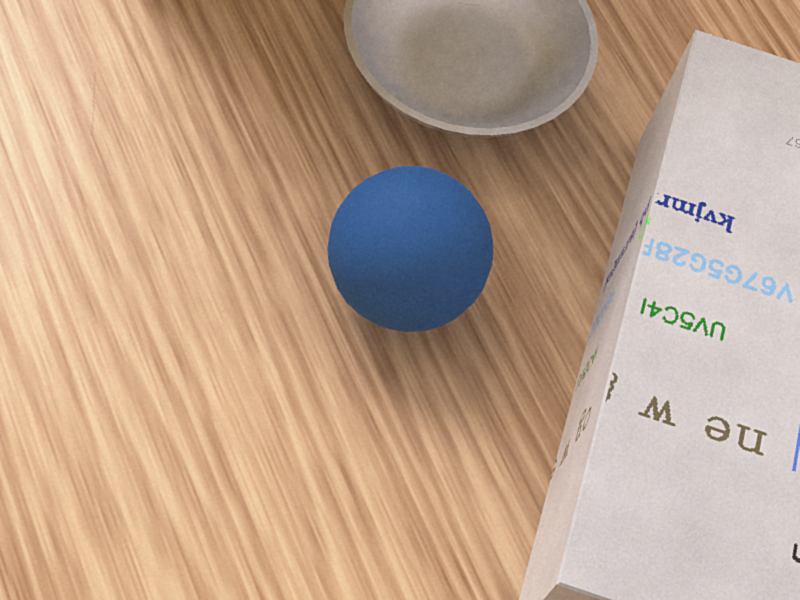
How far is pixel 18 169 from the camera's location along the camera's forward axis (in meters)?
0.479

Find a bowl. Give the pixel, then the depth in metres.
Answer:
(474,60), 0.524 metres

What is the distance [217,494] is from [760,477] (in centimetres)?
17.2

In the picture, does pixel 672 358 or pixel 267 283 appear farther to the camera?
pixel 267 283

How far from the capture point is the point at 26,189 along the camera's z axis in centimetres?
47.6

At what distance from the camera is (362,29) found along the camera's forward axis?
510mm

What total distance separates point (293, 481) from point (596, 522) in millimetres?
112

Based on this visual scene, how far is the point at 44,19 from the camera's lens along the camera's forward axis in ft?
1.677

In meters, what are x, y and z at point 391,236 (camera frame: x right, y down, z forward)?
(-0.003, -0.020, 0.424)

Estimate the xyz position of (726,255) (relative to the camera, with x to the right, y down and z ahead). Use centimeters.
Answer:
(10.4, -1.4, 41.9)

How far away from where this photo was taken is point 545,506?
43.9 centimetres

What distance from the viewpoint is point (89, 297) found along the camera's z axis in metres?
0.459

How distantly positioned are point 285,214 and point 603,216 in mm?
121

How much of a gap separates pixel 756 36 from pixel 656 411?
0.754ft

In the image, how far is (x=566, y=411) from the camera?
46.2cm

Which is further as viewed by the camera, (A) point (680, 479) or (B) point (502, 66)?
(B) point (502, 66)

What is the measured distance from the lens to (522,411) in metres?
0.460

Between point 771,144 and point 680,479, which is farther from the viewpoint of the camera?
point 771,144
